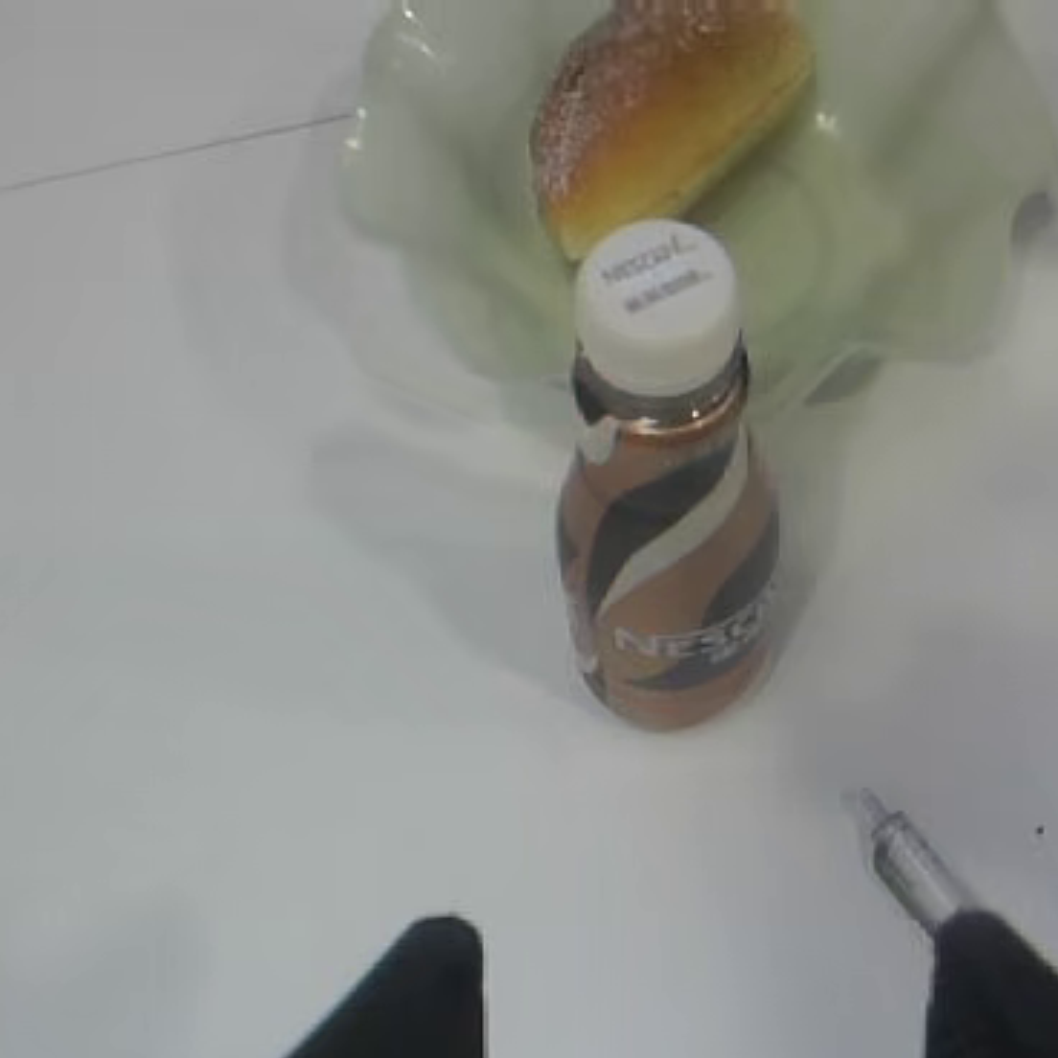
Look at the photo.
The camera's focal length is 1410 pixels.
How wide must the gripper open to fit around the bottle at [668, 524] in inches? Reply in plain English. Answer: Somewhere near 1.8 inches.
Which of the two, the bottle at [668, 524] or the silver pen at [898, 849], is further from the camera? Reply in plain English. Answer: Looks like the silver pen.
